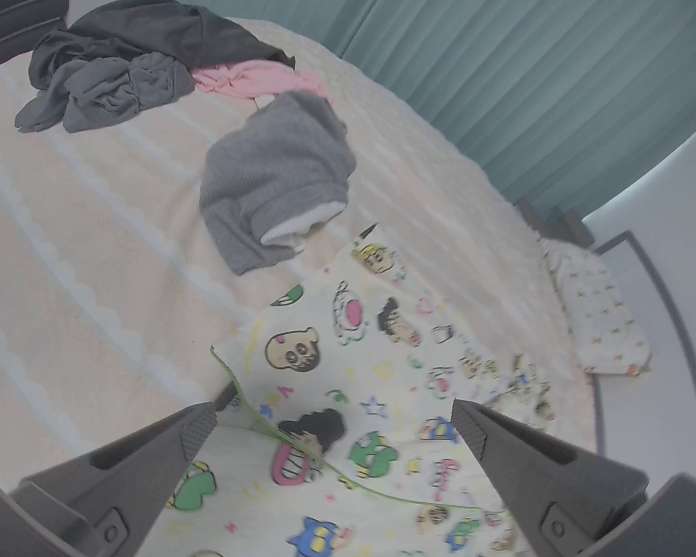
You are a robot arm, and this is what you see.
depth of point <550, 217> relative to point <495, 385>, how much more 101.1cm
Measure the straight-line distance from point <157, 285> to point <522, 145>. 161.9cm
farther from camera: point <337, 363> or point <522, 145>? point <522, 145>
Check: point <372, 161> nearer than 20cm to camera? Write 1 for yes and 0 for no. 0
